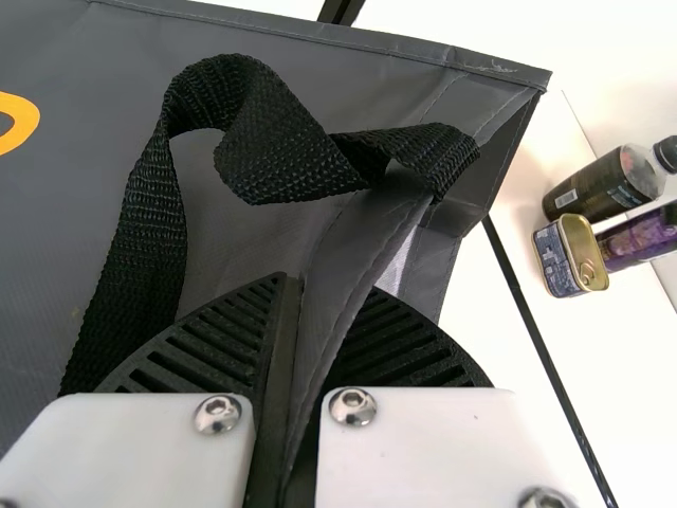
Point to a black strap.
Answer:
(147,234)

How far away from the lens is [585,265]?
493mm

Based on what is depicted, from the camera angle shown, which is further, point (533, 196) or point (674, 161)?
point (533, 196)

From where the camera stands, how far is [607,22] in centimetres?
55.2

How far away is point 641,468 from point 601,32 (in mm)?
563

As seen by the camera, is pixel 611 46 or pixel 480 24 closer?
pixel 480 24

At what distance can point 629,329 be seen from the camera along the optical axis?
1.818 feet

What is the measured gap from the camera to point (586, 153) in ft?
2.171

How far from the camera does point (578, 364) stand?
1.622 ft

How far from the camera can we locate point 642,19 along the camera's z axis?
0.569 metres

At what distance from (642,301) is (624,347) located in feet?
0.312

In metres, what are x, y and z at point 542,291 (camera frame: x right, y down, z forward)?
(0.254, 0.055, 0.512)

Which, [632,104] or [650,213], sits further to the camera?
[632,104]

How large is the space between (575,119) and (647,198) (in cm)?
27.4

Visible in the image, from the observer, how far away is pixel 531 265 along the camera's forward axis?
521mm

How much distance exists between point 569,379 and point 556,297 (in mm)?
98

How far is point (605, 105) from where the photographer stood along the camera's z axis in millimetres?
647

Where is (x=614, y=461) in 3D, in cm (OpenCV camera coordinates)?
(31.2, 24.3, 46.3)
